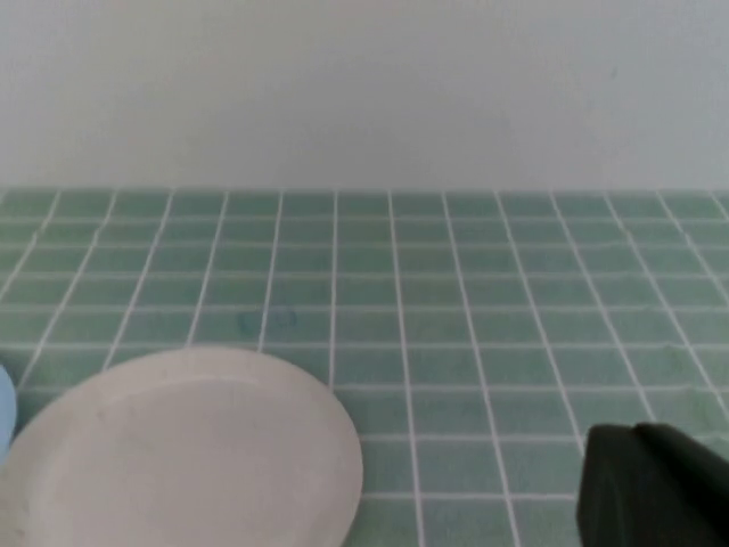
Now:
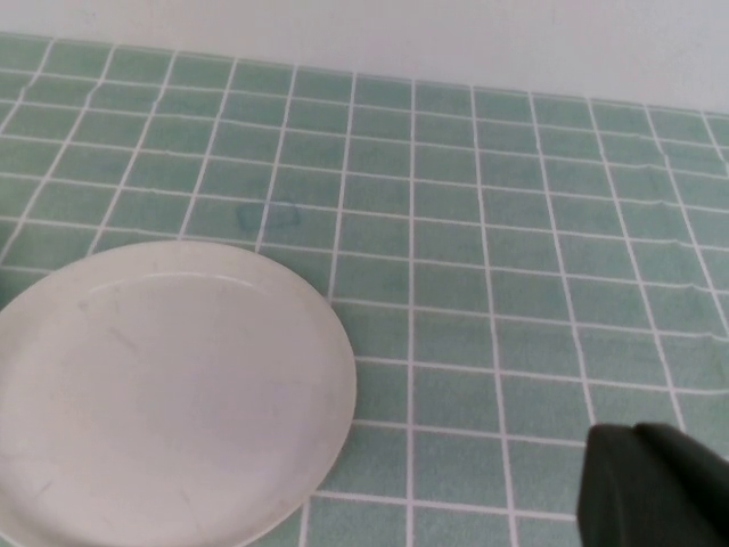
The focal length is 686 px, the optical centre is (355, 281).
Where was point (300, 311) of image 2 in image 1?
[303, 400]
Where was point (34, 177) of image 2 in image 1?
[49, 308]
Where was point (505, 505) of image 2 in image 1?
out of view
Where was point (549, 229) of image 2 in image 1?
[528, 307]
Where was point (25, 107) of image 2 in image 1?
[40, 249]
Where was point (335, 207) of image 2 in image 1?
[329, 306]
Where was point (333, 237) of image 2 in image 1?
[329, 332]
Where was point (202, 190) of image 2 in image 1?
[205, 304]
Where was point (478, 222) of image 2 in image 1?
[462, 307]
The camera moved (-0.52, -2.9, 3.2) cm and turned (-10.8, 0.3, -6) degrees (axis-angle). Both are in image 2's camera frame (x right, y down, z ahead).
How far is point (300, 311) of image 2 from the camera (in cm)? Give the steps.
In image 1: (303, 400)
Lens distortion: small
Without the rotation = (303, 400) rotated by (10.8, -0.3, 6) degrees = (295, 264)
Shift in y = 264 − 311 = -47 px
Pixels from centre = 264 − 281 = -17 px
Depth = (focal length × move down − pixels from centre × move ahead) ÷ shift = (686 × (-2.9) − (-17) × 3.2) ÷ (-47) = (-1989.4 − (-54.4)) ÷ (-47) = -1935 ÷ (-47) = 41.2 cm
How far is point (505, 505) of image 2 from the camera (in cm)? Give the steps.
In image 1: out of view, so can't triangulate
Depth by eye ≈ 34.1 cm
